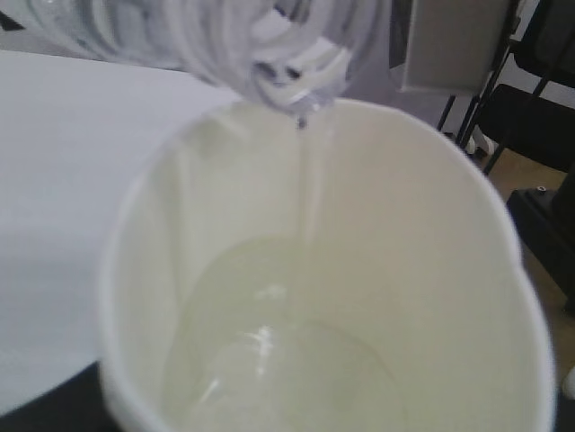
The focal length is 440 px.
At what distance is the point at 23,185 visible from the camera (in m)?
0.280

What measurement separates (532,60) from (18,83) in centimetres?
145.6

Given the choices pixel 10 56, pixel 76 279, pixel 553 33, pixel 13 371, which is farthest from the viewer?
pixel 553 33

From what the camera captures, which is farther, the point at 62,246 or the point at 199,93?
the point at 199,93

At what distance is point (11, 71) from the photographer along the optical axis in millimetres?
399

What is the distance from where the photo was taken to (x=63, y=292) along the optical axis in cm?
22.1

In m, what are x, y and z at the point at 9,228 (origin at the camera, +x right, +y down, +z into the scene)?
(-0.155, 0.015, 0.249)

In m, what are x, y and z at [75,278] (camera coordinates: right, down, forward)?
(-0.109, 0.040, 0.229)

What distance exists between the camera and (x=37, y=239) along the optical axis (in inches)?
9.68

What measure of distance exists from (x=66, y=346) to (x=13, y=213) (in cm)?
10.2

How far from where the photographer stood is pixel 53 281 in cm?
22.6

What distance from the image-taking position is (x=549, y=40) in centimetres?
133.0

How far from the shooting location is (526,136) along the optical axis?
1.269 meters

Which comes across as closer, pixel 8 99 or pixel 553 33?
pixel 8 99

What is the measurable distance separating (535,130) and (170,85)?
1.179 meters

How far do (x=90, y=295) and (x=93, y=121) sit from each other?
0.182 meters

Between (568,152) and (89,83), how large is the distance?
1.248 m

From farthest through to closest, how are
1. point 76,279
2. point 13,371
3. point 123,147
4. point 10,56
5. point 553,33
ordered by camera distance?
point 553,33, point 10,56, point 123,147, point 76,279, point 13,371

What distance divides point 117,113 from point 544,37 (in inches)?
54.97

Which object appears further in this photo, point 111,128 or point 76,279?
point 111,128

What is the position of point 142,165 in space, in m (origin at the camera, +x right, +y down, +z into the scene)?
(-0.102, -0.025, 0.312)

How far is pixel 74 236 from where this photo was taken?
0.830 ft

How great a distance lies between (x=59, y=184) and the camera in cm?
28.7
